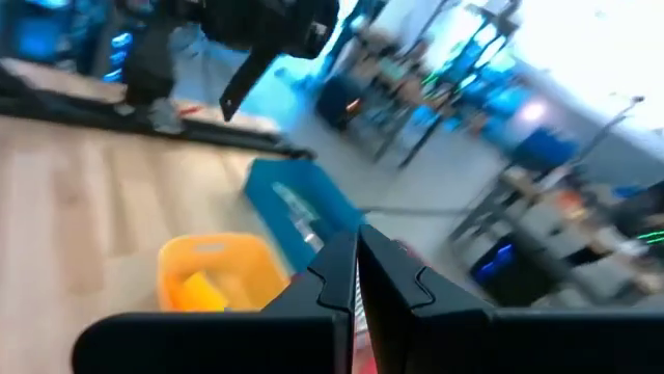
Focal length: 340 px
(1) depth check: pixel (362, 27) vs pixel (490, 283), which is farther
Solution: pixel (362, 27)
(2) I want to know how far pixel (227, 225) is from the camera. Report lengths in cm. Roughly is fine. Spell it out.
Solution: fifty-seven centimetres
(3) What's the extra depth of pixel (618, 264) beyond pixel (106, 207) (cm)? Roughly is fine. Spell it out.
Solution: one hundred eighty centimetres
